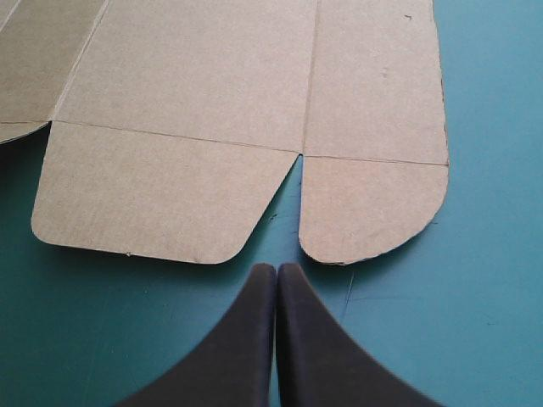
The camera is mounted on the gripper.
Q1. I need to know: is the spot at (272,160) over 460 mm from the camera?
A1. no

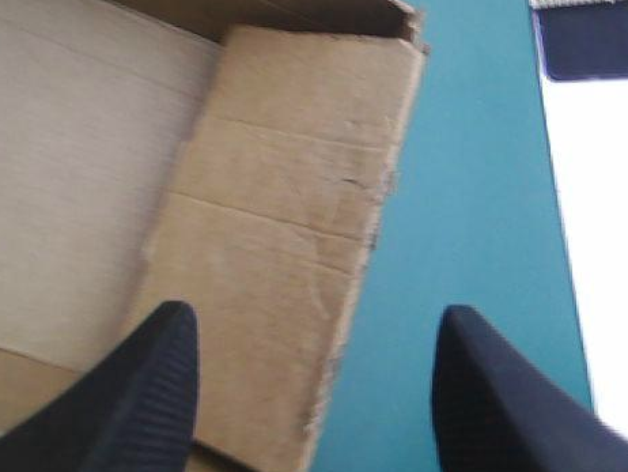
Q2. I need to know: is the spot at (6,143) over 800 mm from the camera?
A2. no

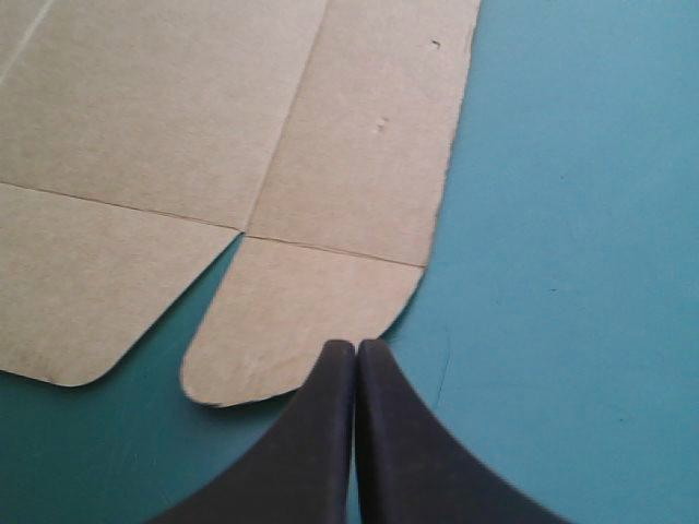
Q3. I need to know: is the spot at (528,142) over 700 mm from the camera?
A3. no

